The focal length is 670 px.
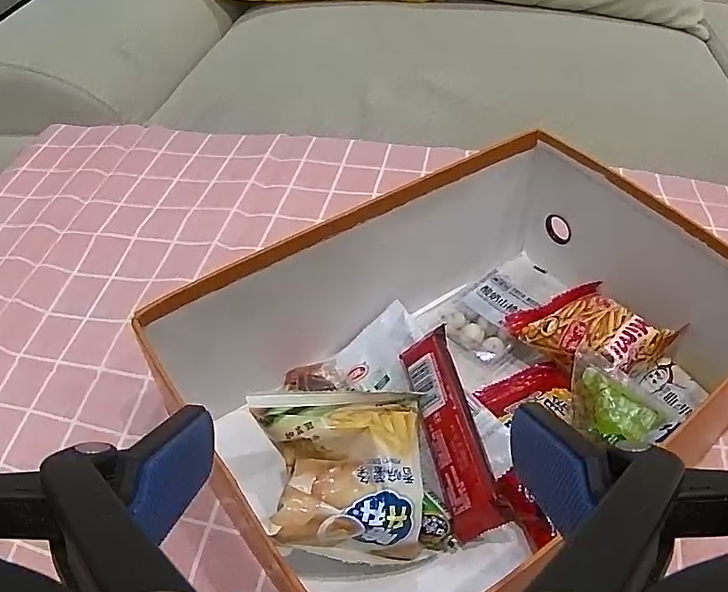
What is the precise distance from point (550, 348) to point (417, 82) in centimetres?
42.5

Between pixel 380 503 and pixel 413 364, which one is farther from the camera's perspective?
pixel 413 364

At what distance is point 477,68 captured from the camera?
29.15 inches

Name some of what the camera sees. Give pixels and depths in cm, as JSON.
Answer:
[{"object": "long red bar", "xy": [452, 439], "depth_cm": 35.1}, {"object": "yellow chip bag", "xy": [350, 448], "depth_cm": 31.6}, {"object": "beige sofa", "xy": [448, 83], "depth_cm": 71.9}, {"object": "pink checked tablecloth", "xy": [20, 287], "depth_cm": 50.3}]

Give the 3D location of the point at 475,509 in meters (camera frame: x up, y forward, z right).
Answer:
(-0.112, 0.332, 0.058)

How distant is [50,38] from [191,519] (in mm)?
671

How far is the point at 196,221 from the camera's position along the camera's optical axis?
0.560 meters

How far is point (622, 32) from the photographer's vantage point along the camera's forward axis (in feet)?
2.647

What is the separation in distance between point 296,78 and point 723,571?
0.754 m

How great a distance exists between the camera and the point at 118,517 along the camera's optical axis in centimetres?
8.0

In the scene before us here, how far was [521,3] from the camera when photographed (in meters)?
0.860

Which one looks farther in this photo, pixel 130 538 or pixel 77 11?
pixel 77 11

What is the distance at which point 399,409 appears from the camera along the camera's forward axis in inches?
13.21

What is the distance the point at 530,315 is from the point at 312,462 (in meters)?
0.182

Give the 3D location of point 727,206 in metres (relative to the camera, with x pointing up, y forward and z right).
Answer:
(0.081, 0.564, 0.347)

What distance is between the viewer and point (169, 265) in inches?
20.41

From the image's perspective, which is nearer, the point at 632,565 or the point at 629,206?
the point at 632,565

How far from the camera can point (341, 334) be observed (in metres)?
0.434
